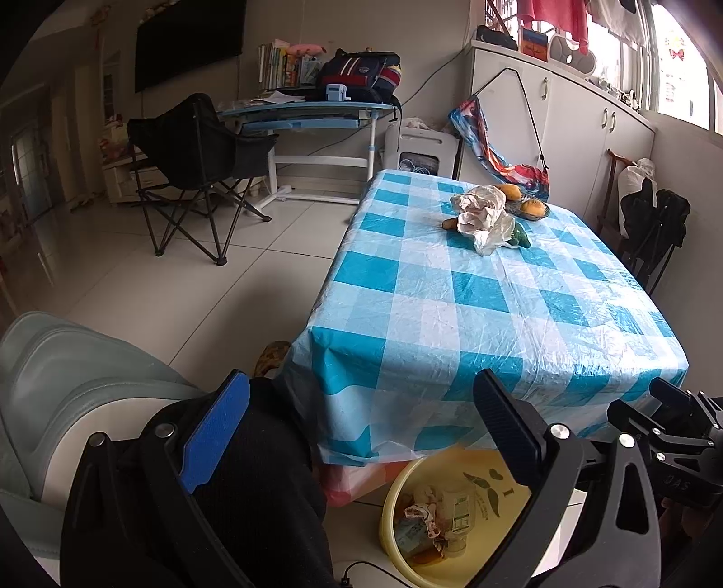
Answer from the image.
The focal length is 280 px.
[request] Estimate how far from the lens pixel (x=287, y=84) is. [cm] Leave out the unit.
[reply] 117
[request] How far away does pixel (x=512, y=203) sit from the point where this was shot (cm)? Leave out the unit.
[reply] 47
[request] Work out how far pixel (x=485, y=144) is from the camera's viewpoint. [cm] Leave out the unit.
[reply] 106
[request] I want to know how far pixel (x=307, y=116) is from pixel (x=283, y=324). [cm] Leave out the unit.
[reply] 91
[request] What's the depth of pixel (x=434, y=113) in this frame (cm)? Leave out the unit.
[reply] 124
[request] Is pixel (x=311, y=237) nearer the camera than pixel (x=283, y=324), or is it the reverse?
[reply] pixel (x=283, y=324)
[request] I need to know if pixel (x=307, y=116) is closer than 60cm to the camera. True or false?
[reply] False.
